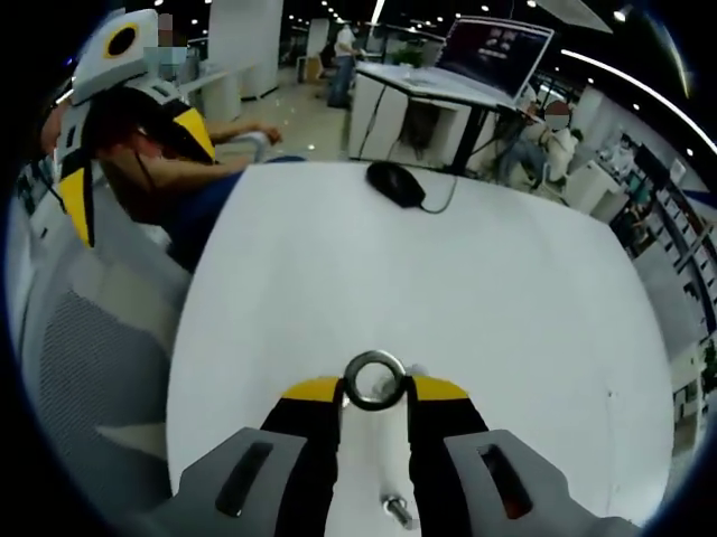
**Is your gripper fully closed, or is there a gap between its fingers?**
There is a gap between the fingers, with a metal ring held or positioned between the tips.

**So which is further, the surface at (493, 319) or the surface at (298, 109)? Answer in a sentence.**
The surface at (298, 109) lies farther out.

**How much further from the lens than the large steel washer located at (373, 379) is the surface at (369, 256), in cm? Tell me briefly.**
Around 8.4 centimeters, I think.

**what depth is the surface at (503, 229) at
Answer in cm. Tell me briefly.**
Estimated at 36.2 centimeters.

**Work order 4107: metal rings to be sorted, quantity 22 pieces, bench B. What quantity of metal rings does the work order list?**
22 pieces

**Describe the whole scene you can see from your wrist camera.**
A fisheye view looks over a white table in a large, bright-lit office or lab, with a metal ring between two black, grey and yellow gripper fingers and a small metal part below it. A black mouse with a cable lies near the far edge of the table, and a mesh chair and a person's arm are on the left. Farther back are a screen on a white desk, several people and shelves on the right.

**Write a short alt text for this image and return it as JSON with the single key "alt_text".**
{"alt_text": "Fisheye view of gripper fingers around a metal ring above a white table, with a black mouse and a busy office behind"}

